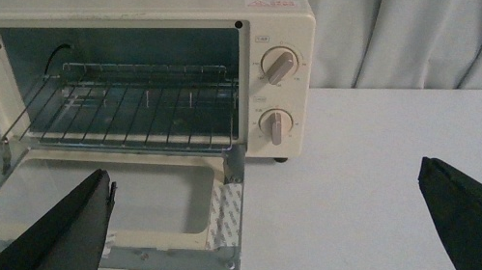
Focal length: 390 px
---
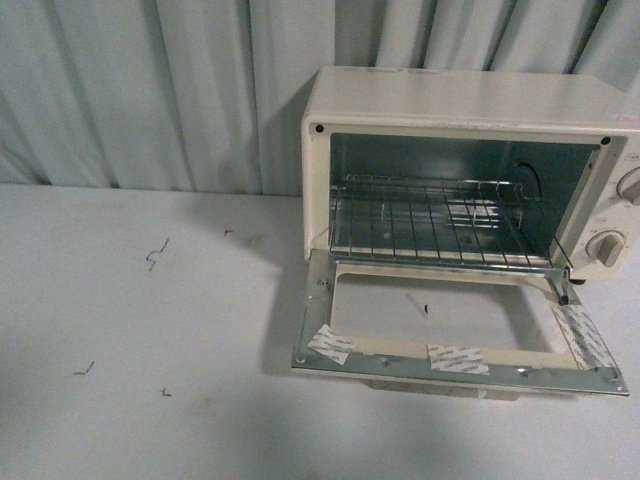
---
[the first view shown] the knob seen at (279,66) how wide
1.4 inches
